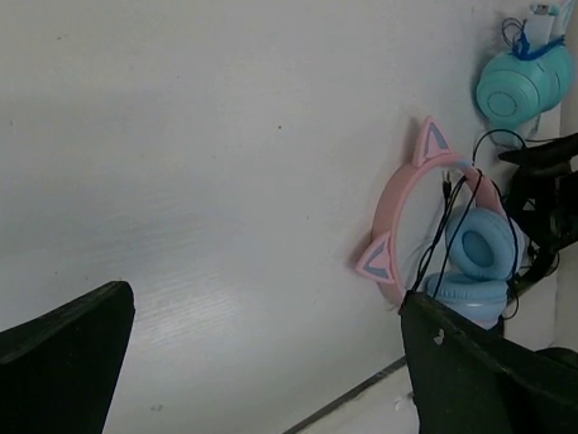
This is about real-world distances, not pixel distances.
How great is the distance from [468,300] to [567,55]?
0.308m

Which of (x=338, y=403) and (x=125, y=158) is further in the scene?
(x=338, y=403)

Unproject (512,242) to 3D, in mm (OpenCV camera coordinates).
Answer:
(240, 27, 532)

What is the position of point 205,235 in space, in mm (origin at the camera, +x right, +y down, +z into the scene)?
(-61, 14, 362)

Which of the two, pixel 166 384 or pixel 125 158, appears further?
pixel 166 384

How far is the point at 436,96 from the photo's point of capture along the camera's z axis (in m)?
0.538

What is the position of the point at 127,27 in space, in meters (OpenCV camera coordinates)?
(-0.099, -0.116, 0.309)

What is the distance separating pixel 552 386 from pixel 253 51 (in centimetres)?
34.2

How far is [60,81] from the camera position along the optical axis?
0.286m

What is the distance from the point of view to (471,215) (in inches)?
21.76

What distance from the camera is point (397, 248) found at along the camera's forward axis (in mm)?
520

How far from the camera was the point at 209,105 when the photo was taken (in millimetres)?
353

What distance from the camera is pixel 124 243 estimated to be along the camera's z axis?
1.055 feet

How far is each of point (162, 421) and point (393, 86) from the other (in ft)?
1.187

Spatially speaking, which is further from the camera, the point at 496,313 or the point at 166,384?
the point at 496,313

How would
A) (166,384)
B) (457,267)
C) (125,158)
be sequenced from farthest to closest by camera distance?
(457,267), (166,384), (125,158)

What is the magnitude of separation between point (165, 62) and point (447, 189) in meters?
0.361

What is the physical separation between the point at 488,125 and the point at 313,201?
1.023 feet

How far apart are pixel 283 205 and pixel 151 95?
0.139m

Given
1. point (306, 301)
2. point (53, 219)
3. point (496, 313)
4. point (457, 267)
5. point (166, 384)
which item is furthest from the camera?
point (457, 267)

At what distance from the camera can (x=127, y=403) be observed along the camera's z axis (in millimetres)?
333

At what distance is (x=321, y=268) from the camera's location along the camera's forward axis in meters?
0.448

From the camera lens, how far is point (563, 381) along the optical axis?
7.6 centimetres
